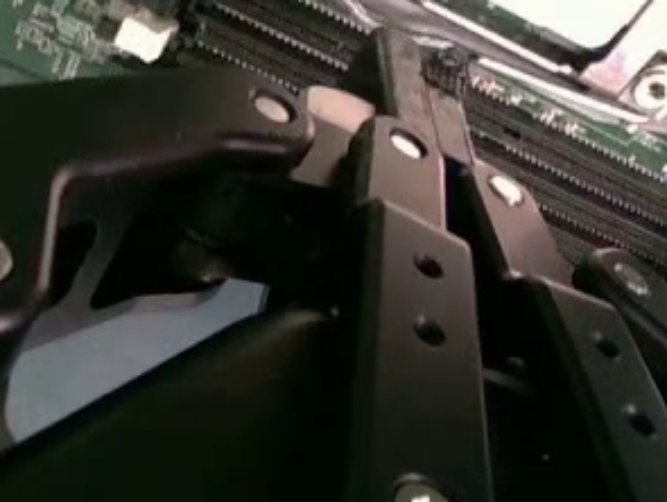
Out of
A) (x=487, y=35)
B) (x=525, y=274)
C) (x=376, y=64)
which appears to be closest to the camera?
(x=525, y=274)

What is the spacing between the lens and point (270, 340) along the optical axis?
0.281 ft

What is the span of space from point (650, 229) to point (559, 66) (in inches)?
2.09

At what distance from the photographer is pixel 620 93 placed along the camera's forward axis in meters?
0.177

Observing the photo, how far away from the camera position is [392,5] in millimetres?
170

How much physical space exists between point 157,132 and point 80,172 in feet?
0.042

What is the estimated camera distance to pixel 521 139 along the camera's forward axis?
0.191 meters

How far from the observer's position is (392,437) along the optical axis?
0.070m

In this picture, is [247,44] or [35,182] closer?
[35,182]

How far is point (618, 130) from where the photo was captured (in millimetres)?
189

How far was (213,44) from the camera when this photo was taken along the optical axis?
0.179 m

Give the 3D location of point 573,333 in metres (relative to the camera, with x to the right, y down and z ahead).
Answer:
(0.025, 0.008, 0.095)

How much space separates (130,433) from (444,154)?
2.76 inches

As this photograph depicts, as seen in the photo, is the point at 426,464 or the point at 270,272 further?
the point at 270,272

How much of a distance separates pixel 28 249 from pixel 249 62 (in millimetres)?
116

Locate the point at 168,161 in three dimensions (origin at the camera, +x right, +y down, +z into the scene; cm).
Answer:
(-1.7, -0.9, 9.4)

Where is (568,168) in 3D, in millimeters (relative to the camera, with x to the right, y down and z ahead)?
(52, -18, 196)

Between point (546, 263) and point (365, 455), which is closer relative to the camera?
point (365, 455)

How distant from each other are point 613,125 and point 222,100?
11.1 centimetres

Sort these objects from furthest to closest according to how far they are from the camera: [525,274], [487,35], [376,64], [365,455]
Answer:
[487,35], [376,64], [525,274], [365,455]

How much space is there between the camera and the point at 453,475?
0.230 ft

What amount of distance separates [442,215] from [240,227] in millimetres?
24

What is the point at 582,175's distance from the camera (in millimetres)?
197
